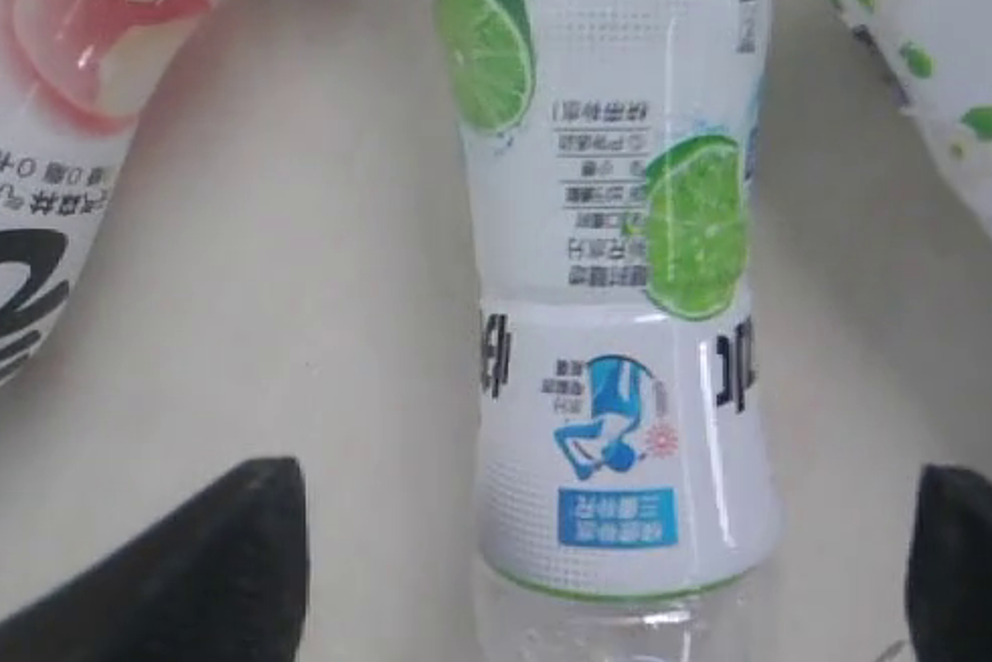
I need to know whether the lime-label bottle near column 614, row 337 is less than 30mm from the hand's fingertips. no
